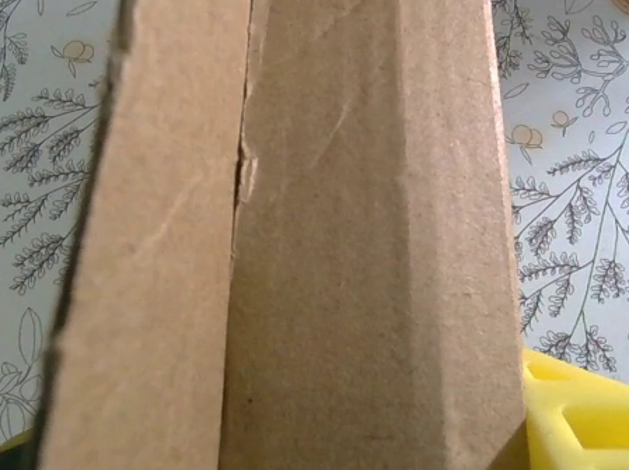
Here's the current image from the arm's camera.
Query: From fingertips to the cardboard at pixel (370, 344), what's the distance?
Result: 0.03 meters
